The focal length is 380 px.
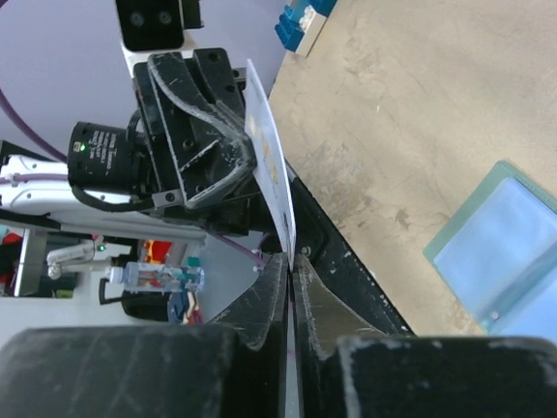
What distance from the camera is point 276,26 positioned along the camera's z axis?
59.0cm

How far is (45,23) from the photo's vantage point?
1.818 feet

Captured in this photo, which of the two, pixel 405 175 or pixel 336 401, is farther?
pixel 405 175

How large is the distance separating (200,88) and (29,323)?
282.4cm

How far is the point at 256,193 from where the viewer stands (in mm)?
244

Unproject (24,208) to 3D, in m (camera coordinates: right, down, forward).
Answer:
(-0.296, 0.000, 0.452)

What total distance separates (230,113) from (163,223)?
0.62 m

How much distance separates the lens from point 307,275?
0.12 m

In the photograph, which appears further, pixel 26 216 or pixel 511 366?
pixel 26 216

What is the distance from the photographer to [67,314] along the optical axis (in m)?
2.62

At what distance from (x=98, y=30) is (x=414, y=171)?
1.668ft

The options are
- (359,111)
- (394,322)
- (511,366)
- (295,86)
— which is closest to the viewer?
(511,366)

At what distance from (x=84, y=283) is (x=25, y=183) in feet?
8.49

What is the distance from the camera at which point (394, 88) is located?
1.332 feet

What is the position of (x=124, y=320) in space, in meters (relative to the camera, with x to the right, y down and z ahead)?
(-1.112, 0.807, 2.764)

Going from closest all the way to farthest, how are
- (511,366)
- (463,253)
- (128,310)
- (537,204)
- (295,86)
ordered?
(511,366) < (537,204) < (463,253) < (295,86) < (128,310)

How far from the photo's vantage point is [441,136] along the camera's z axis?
0.34 m

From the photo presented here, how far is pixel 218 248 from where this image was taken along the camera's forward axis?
774 millimetres

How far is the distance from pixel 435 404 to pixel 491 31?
0.37 meters

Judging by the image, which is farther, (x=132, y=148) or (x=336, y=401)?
(x=132, y=148)

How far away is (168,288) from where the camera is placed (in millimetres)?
783

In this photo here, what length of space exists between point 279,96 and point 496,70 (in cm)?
39.0

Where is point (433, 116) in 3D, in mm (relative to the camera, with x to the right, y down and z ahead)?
(147, -87, 353)
